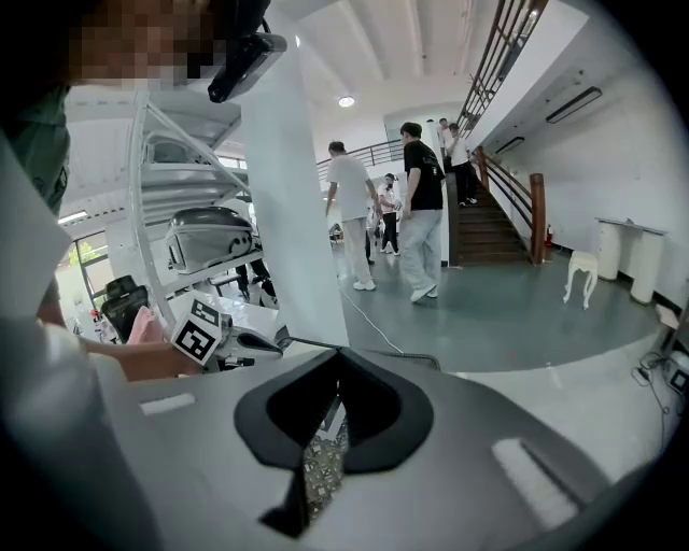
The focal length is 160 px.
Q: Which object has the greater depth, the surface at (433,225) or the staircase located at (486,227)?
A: The staircase located at (486,227).
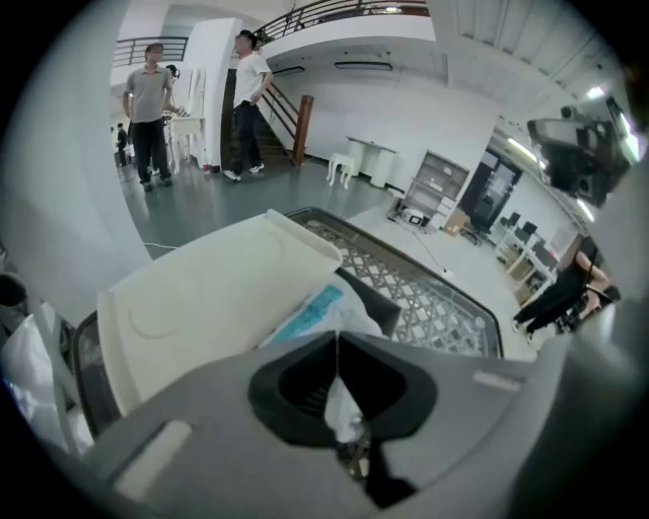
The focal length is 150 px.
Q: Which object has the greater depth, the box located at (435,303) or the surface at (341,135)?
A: The surface at (341,135).
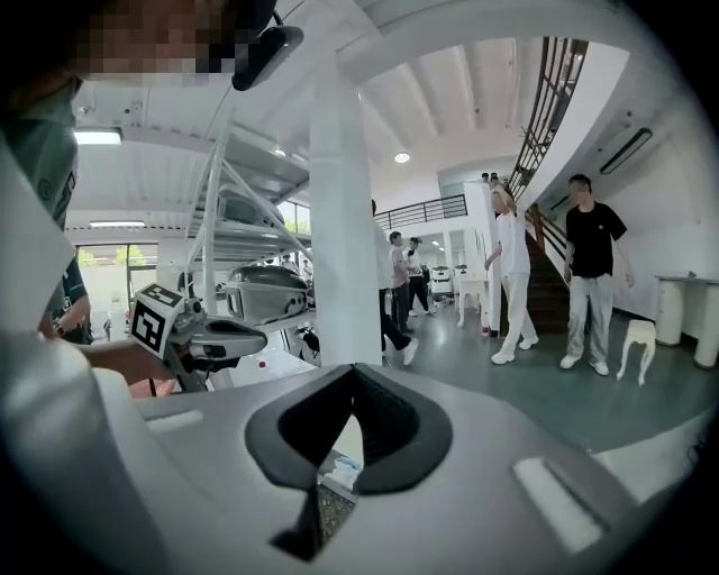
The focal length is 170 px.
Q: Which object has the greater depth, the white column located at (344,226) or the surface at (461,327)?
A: The surface at (461,327).
